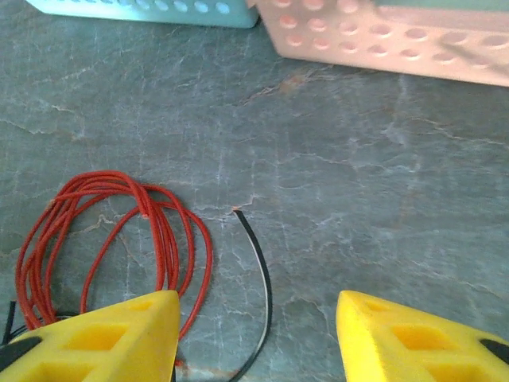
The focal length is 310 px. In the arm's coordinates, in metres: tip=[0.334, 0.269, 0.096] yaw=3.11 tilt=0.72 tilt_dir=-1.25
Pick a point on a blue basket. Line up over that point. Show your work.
Blue basket: at (232, 13)
Where the gripper would land: (301, 284)
Offset right in the image ~ -0.032 m
Offset up in the image ~ 0.157 m
Image right, in the arm's axes = (cos(yaw), sin(yaw)) = (cos(3.11), sin(3.11)) = (-1.000, 0.032)
Image up, in the arm's axes = (-sin(yaw), cos(yaw)) = (-0.032, -1.000)
Move = offset right * image right + offset up * image up = -0.032 * (-1.000, 0.032) + 0.157 * (-0.032, -1.000) = (0.027, -0.158) m
New position = tip + move = (0.334, 0.269) + (0.027, -0.158) = (0.361, 0.111) m
Distance to move = sqrt(0.027**2 + (-0.158)**2) = 0.160 m
Lined up to begin with (within 0.02 m)? 0.160 >= 0.02, so no
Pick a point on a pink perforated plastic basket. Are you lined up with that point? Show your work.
Pink perforated plastic basket: at (462, 45)
Where the gripper would land: (301, 284)
Offset right in the image ~ 0.078 m
Offset up in the image ~ 0.101 m
Image right, in the arm's axes = (cos(yaw), sin(yaw)) = (cos(3.11), sin(3.11)) = (-1.000, 0.032)
Image up, in the arm's axes = (-sin(yaw), cos(yaw)) = (-0.032, -1.000)
Move = offset right * image right + offset up * image up = 0.078 * (-1.000, 0.032) + 0.101 * (-0.032, -1.000) = (-0.081, -0.099) m
New position = tip + move = (0.334, 0.269) + (-0.081, -0.099) = (0.253, 0.170) m
Distance to move = sqrt((-0.081)**2 + (-0.099)**2) = 0.128 m
Lined up (within 0.02 m)? 0.128 >= 0.02, so no
